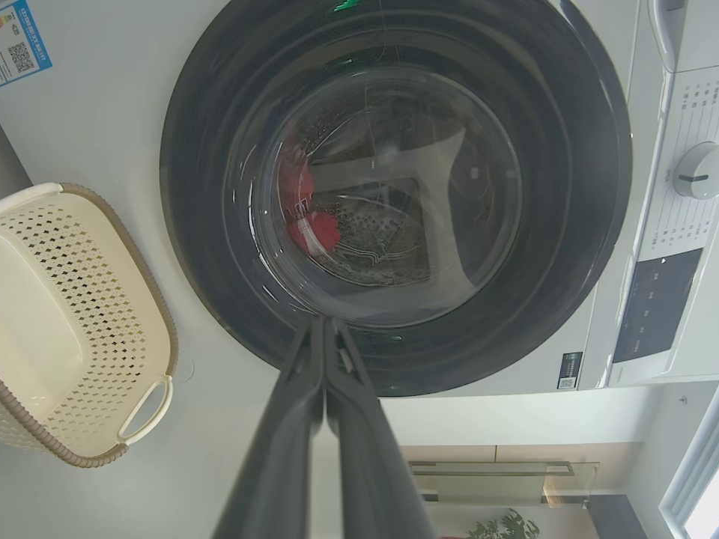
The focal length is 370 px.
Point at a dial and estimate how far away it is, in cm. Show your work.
Position in the image: (703, 171)
Edge pixels: (696, 198), (715, 142)
Span in the image = sqrt((715 - 696)^2 + (198 - 142)^2) = 59 px
Actual span ≈ 4.9 cm
Distance from the camera = focal length * actual span / span in the image = 370 * 4.9 / 59 = 30.7 cm
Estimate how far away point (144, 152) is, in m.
0.381
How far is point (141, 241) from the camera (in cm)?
43.5
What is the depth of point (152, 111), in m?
0.358
